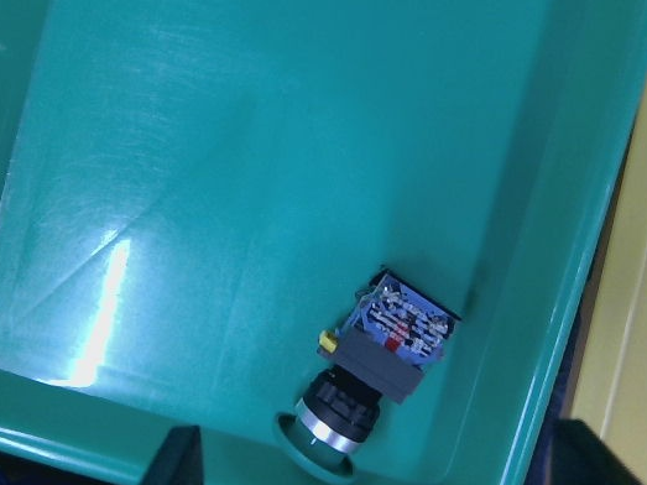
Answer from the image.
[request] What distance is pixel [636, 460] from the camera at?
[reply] 23.8 centimeters
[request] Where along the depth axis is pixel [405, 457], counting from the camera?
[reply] 24.0 centimeters
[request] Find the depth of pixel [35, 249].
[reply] 23.8 centimeters
